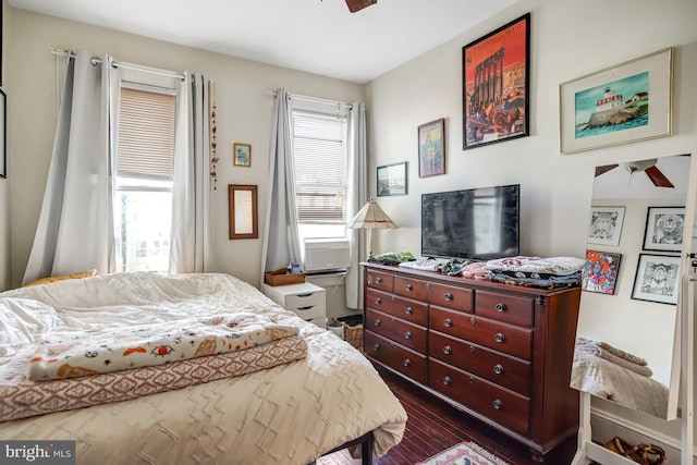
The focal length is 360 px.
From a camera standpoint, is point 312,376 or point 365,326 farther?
point 365,326

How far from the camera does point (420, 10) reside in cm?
254

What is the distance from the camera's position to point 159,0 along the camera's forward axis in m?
2.44

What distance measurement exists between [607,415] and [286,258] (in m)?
2.69

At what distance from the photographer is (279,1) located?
244 centimetres

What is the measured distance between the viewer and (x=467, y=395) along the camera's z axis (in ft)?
7.07

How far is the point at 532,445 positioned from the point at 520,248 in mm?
1170

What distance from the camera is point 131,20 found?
270 centimetres

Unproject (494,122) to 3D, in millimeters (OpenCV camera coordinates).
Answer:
(1061, -797, 2586)

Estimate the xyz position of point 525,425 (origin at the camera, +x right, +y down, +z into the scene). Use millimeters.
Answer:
(919, 1001, 1854)

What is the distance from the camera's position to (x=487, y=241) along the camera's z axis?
243cm

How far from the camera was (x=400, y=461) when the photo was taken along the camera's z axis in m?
1.88

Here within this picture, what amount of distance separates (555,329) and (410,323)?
1.00 meters

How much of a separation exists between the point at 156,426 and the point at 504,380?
1.70 meters

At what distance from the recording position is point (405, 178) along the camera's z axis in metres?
3.44

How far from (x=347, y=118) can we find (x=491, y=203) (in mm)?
2055

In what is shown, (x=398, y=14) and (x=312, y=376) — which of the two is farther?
(x=398, y=14)

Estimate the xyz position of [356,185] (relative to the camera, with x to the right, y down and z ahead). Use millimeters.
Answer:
(88, -503, 3836)

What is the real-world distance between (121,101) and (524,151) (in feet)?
10.2

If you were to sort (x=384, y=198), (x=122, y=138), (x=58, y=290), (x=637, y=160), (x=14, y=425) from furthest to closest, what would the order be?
1. (x=384, y=198)
2. (x=122, y=138)
3. (x=58, y=290)
4. (x=637, y=160)
5. (x=14, y=425)

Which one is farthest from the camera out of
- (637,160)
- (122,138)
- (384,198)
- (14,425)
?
(384,198)

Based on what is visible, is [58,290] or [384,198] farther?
[384,198]

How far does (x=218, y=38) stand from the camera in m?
2.96
